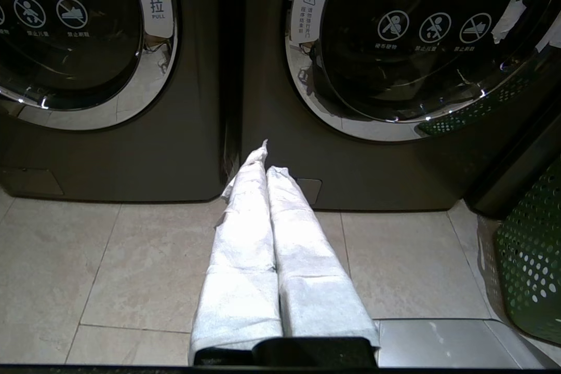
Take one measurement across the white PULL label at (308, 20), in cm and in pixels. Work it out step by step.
Physical span ≈ 5.2 cm
Endpoints: (290, 20), (320, 21)
Span in the image = √((320 - 290)² + (21 - 20)²) = 30 px
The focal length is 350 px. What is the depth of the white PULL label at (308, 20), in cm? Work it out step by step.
Depth = focal length · physical span / span in the image = 350 · 5.2 / 30 = 60.7 cm
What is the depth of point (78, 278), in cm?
90.6
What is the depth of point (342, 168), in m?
0.902
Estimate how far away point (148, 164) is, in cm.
92.5
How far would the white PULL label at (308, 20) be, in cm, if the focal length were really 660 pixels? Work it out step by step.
Depth = focal length · physical span / span in the image = 660 · 5.2 / 30 = 114.4 cm
